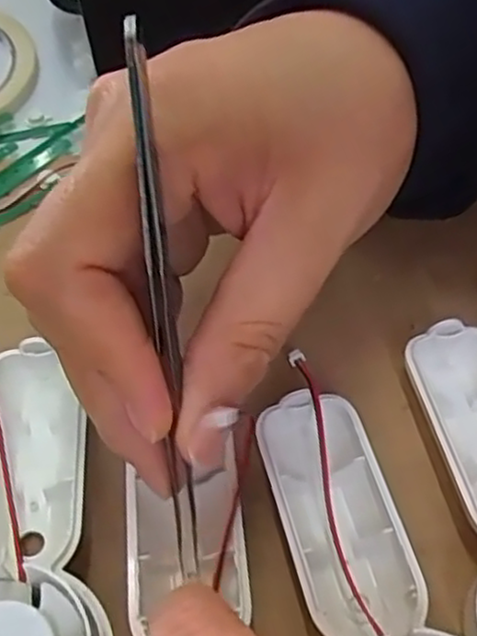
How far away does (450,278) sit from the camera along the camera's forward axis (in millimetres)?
250

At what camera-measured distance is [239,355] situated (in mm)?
153

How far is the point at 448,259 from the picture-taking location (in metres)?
0.25

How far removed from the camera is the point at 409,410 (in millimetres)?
219

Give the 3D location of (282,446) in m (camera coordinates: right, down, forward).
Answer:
(0.013, 0.038, 0.205)

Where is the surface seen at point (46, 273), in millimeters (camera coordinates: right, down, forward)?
(-36, -8, 130)

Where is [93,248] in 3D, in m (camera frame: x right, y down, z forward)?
(-0.027, -0.013, 0.132)

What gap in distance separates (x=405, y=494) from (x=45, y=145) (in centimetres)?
19.2

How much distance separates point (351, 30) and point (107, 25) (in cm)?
12.5

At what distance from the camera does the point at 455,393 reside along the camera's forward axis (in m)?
0.22

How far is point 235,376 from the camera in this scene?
6.04 inches

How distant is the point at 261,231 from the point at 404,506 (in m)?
0.10

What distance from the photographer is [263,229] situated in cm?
15.6

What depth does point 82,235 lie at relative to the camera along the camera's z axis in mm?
130

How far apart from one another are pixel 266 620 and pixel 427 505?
58mm

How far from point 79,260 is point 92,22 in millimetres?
159

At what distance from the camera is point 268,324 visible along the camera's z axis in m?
0.15

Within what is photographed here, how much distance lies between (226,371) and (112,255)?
0.04 m
